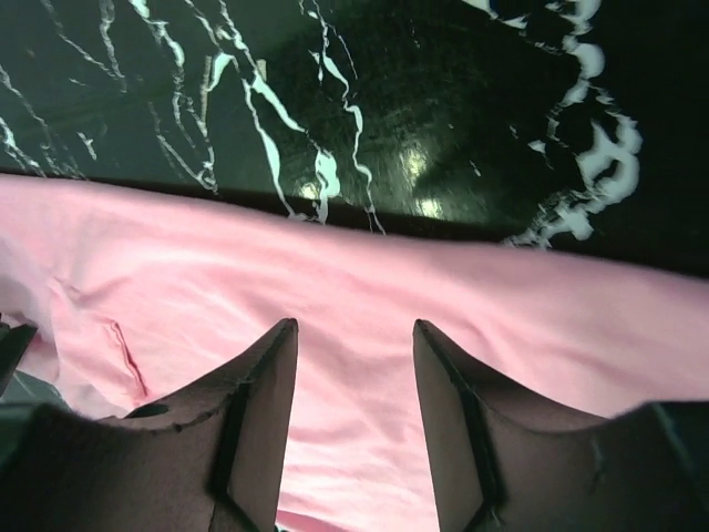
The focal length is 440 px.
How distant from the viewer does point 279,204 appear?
0.682ft

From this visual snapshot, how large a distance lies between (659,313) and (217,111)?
0.196 metres

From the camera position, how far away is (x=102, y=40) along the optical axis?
20.4 cm

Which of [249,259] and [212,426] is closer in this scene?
[212,426]

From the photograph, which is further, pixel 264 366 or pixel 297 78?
pixel 297 78

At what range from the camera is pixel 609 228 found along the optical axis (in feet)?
0.483

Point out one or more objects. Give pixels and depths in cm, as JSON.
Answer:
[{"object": "cloth", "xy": [387, 288], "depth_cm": 20.1}]

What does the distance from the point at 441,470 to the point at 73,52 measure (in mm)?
254

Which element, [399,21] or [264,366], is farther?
[399,21]

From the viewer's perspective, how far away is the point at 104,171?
25.6 centimetres

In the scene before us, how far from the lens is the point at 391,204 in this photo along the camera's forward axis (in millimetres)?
180

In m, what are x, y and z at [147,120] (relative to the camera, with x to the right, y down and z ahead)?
(-0.107, -0.076, 0.218)

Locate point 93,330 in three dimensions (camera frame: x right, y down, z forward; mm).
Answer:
(-224, 51, 363)

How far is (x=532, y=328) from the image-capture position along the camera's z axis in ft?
0.583

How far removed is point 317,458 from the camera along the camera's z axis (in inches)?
12.59

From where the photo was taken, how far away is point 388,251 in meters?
0.188

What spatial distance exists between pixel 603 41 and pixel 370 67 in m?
0.074
